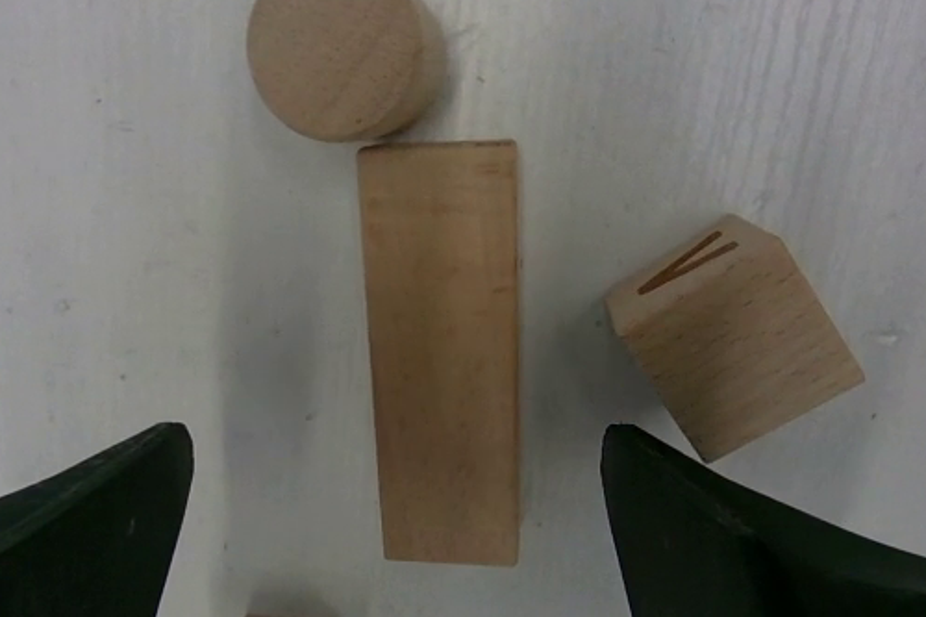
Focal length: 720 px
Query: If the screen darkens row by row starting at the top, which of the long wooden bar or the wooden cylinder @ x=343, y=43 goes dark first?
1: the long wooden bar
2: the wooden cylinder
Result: 2
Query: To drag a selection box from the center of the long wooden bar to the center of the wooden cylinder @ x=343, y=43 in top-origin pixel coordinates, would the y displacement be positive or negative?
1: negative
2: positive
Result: 1
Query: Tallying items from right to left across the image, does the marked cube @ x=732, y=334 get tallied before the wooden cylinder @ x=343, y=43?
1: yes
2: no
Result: 1
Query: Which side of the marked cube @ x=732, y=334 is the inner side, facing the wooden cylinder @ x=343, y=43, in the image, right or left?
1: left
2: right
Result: 1
